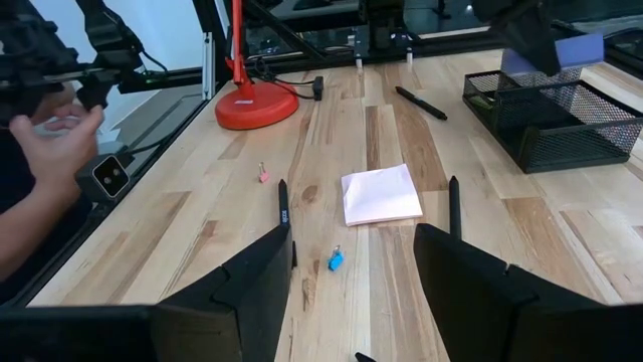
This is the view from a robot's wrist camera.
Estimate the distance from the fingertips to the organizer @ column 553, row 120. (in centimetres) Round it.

Distance is 44 cm.

